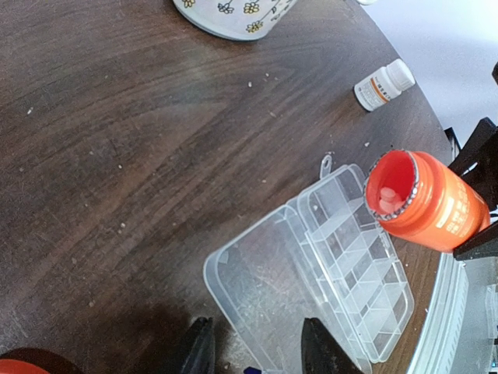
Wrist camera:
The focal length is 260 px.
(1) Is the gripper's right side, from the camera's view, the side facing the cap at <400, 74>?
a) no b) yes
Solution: b
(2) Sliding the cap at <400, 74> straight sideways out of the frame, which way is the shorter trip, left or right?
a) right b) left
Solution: a
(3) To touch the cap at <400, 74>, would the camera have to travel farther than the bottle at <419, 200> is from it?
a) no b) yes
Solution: b
